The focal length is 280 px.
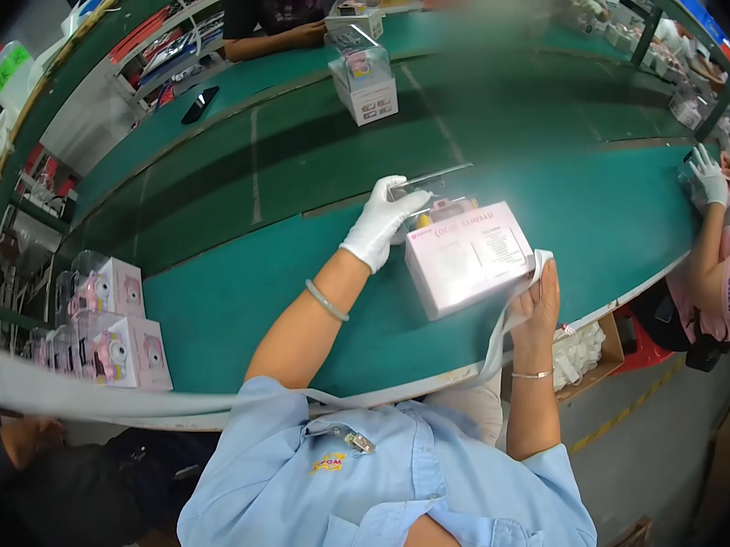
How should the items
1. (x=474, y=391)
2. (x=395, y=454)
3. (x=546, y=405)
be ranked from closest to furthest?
(x=395, y=454) → (x=546, y=405) → (x=474, y=391)

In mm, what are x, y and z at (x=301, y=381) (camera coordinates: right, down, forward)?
(-81, 136, 329)

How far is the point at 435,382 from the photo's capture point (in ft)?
1.214

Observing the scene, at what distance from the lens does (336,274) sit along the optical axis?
1.048 feet

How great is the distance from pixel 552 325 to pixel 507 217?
0.152m

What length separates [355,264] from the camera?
1.057 feet

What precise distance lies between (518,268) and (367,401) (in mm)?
274

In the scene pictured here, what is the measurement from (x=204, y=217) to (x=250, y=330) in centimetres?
28.3

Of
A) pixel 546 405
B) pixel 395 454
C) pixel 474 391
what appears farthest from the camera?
pixel 474 391

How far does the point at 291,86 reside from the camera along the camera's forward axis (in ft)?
2.104

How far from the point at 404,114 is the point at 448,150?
0.459ft

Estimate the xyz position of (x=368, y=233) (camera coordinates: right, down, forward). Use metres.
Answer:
(0.004, -0.047, 0.328)

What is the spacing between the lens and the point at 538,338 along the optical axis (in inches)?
11.81

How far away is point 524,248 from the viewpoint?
0.309 meters

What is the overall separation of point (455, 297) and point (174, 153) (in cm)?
80.0

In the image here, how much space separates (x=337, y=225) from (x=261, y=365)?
0.262m

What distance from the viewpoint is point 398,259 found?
42.4cm

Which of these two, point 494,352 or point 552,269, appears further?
point 494,352

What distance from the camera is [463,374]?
0.368 metres

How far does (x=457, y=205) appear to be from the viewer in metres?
0.366

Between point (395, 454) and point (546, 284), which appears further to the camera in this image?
point (546, 284)

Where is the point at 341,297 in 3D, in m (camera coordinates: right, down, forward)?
(-0.027, 0.028, 0.325)

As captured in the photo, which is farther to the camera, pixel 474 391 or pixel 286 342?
pixel 474 391
